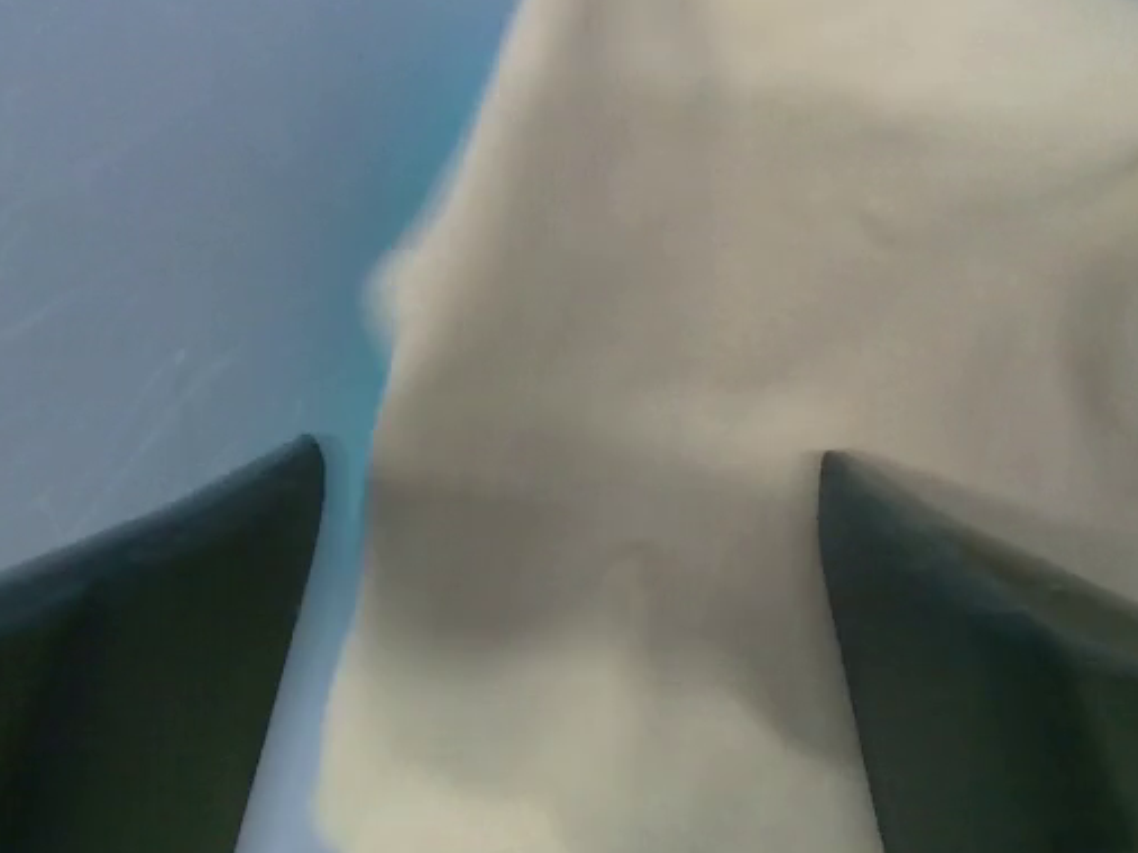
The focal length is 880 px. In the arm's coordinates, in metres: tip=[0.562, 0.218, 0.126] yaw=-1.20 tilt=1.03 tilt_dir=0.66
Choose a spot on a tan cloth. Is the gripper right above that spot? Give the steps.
Tan cloth: at (828, 172)
Where the gripper would land: (588, 467)
Error right in the image ≈ 0.039 m
Error up in the image ≈ 0.053 m
Image right, in the arm's axes = (cos(yaw), sin(yaw)) = (cos(-1.20), sin(-1.20)) = (0.362, -0.932)
Image up, in the arm's axes = (-sin(yaw), cos(yaw)) = (0.932, 0.362)
Move = error right × image right + error up × image up = 0.039 × (0.362, -0.932) + 0.053 × (0.932, 0.362) = (0.064, -0.017) m
Goal = tip + move = (0.562, 0.218) + (0.064, -0.017) = (0.626, 0.201) m
Distance to move = √(0.064² + (-0.017)²) = 0.066 m
Lined up (within 0.02 m)? 0.066 ≥ 0.02, so no
